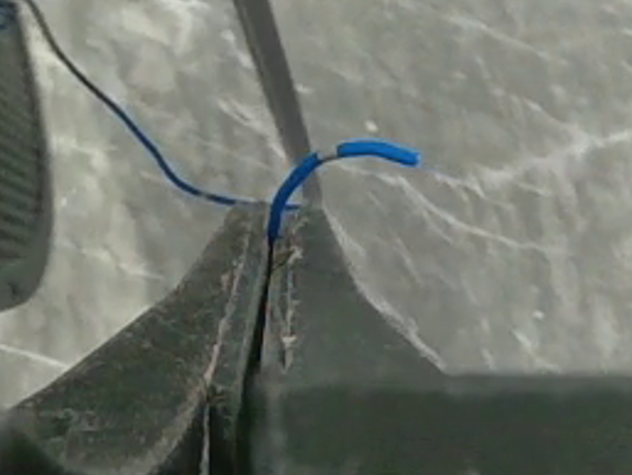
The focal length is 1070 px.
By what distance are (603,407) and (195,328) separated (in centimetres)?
6.9

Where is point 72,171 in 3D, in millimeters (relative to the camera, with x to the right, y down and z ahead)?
(-87, -24, 384)

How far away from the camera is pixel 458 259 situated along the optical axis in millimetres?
418

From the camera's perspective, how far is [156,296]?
382 millimetres

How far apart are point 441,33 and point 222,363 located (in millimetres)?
363

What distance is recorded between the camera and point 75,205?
382 millimetres

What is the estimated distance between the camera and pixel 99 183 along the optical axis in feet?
1.266

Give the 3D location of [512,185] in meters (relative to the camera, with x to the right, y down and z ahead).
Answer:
(0.079, -0.022, 0.431)

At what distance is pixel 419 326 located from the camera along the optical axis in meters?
0.408

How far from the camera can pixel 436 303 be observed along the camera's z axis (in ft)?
1.350

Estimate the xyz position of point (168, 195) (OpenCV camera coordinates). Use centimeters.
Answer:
(-5.4, -1.6, 39.2)

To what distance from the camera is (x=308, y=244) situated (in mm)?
128

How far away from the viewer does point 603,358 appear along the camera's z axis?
16.78 inches

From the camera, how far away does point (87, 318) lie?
0.375m

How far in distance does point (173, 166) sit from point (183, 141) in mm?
10
